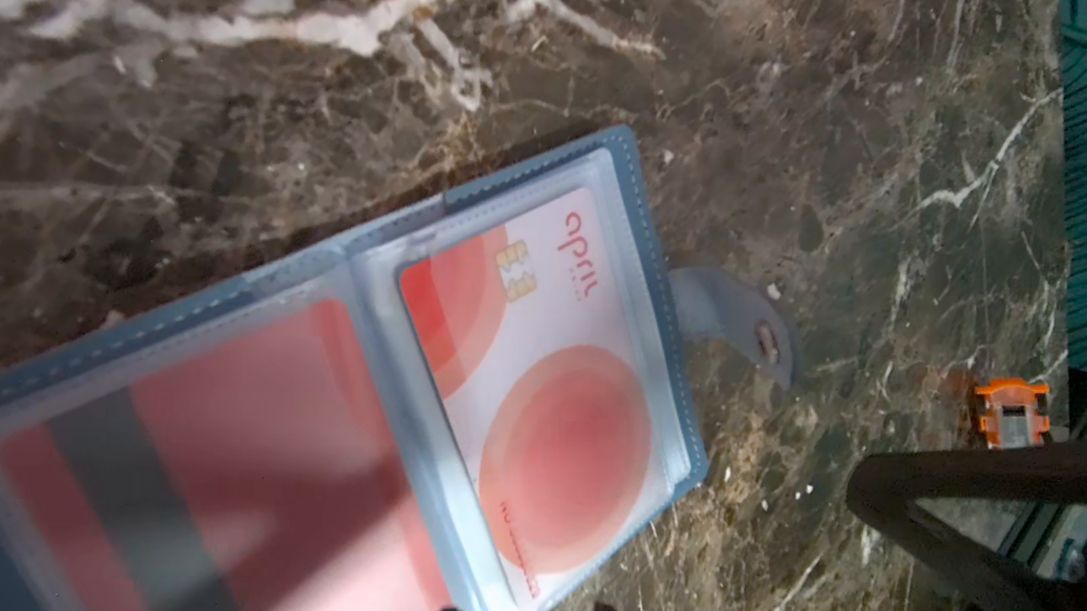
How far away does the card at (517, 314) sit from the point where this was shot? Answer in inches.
5.2 in
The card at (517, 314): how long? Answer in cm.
8.7 cm
